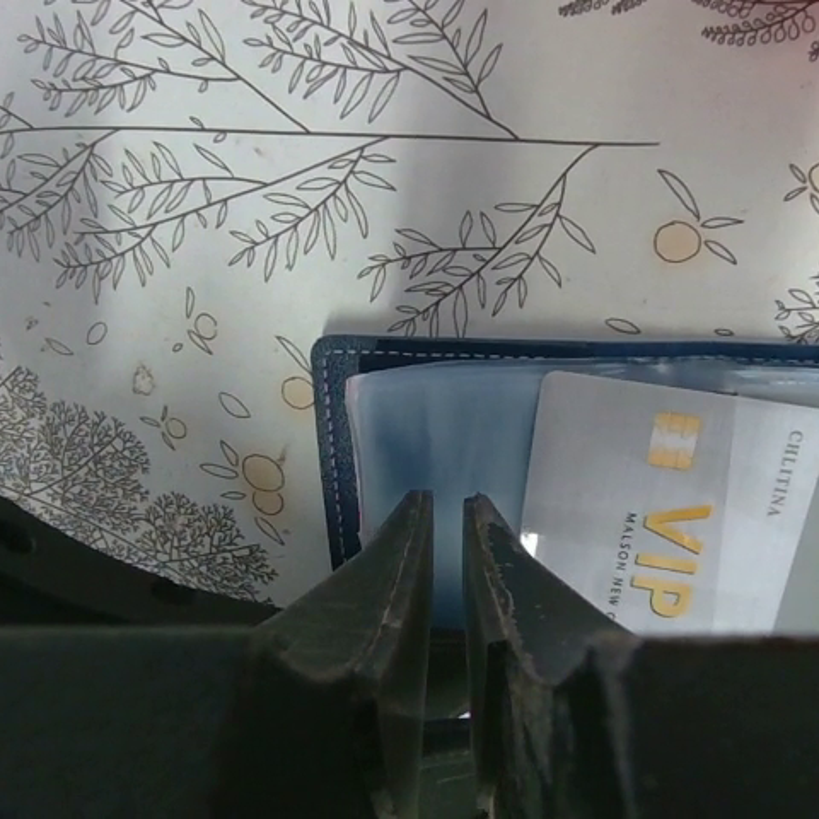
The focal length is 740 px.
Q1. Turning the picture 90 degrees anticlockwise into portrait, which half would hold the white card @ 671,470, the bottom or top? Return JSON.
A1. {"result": "top"}

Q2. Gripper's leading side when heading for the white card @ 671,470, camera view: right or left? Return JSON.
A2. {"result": "right"}

